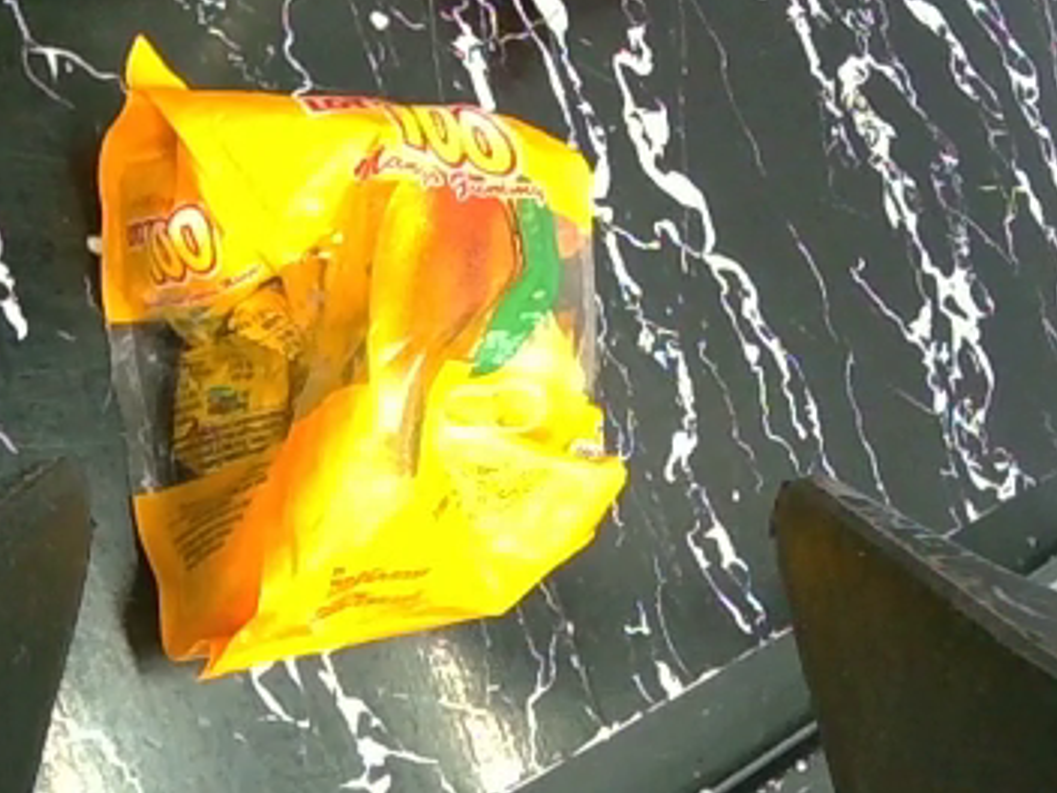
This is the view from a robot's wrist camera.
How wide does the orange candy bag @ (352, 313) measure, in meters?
0.137

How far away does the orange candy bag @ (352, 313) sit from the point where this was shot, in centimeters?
28.5

